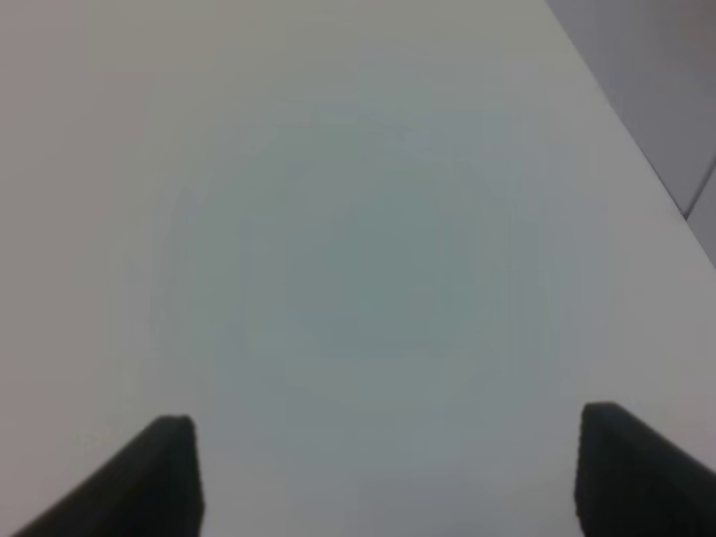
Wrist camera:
The depth of the grey wall at (660, 78) is 43.2 cm.
Between the spot at (630, 65) and the spot at (37, 476), the nearer to the camera turns out to be the spot at (37, 476).
Ranking the spot at (82, 95) and the spot at (9, 457) by depth, the farther comes out as the spot at (82, 95).
The Euclidean distance from the grey wall at (660, 78) to the spot at (630, 65) measures 3.4 cm.
From the viewpoint of this photo, the spot at (581, 163) is 47.5 cm away.
From where the picture was taken, the spot at (63, 241) is about 44.4 cm away.
The spot at (611, 99) sits 49.4 cm from the camera.
